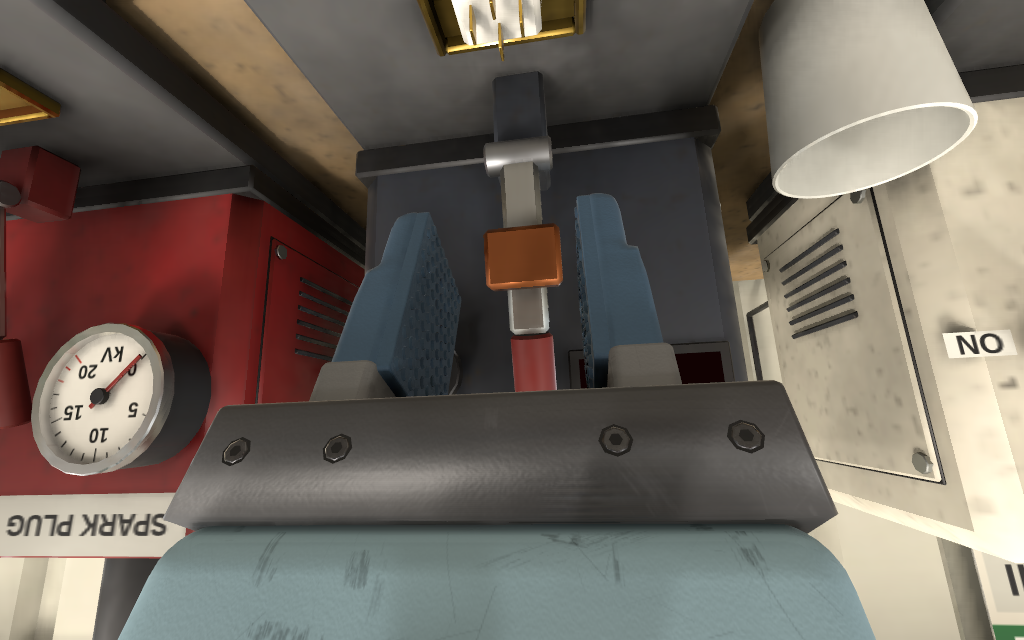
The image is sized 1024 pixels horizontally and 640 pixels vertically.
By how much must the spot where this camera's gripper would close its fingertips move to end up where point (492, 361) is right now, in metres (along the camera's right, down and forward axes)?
(-0.010, 0.041, 0.084)

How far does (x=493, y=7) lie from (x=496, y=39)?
0.02 m

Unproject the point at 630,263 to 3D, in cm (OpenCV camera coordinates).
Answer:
(2.6, -1.2, 9.3)

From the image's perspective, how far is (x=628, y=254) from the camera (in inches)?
3.74

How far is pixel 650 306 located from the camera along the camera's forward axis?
3.34 inches

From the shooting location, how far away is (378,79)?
7.92 inches

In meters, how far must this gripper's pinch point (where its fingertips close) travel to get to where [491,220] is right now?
0.11

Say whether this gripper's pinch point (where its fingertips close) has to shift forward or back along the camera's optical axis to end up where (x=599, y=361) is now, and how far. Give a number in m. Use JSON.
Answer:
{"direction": "back", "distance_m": 0.049}

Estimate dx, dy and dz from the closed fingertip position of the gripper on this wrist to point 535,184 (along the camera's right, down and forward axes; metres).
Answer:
(0.010, -0.036, 0.045)

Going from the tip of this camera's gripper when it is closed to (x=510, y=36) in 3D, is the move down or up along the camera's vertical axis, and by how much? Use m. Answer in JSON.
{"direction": "up", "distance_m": 0.079}

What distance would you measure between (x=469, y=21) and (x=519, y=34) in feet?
0.07

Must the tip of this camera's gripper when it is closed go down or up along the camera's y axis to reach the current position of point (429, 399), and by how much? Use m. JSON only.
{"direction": "down", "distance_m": 0.033}

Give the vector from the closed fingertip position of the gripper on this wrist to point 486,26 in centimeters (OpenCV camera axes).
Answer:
(-0.9, -8.0, 1.5)

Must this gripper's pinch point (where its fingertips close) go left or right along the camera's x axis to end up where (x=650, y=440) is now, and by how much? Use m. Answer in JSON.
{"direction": "right", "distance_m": 0.020}

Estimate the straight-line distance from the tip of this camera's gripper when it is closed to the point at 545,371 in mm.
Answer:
62

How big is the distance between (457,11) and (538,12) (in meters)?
0.03

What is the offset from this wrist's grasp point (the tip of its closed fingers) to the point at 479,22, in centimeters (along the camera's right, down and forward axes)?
(-1.1, -8.0, 1.3)

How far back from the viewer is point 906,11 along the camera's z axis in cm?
16.4

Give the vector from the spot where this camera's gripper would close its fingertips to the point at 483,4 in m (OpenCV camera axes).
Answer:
(-0.009, -0.082, 0.007)

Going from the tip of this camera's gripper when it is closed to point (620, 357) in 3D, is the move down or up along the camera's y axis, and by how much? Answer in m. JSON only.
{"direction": "down", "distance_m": 0.027}
